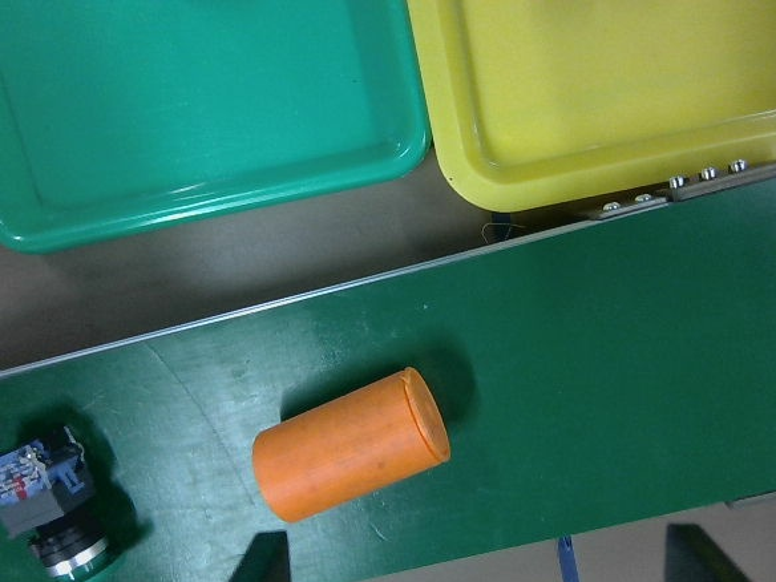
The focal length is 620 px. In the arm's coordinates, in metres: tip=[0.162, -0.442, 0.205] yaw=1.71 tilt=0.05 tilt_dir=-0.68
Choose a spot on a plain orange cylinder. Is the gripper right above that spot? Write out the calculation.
Plain orange cylinder: pixel (379, 435)
Where the gripper would land: (463, 395)
Error right in the image ≈ -0.036 m
Error up in the image ≈ -0.007 m
Image right, in the arm's axes = (cos(yaw), sin(yaw)) = (cos(1.71), sin(1.71)) = (-0.139, 0.990)
Image up, in the arm's axes = (-sin(yaw), cos(yaw)) = (-0.990, -0.139)
Move = error right × image right + error up × image up = -0.036 × (-0.139, 0.990) + (-0.007) × (-0.990, -0.139) = (0.012, -0.035) m
Goal = tip + move = (0.162, -0.442) + (0.012, -0.035) = (0.174, -0.477) m
Length of the move = √(0.012² + (-0.035)²) = 0.037 m
Lined up (within 0.02 m)? 0.037 ≥ 0.02, so no
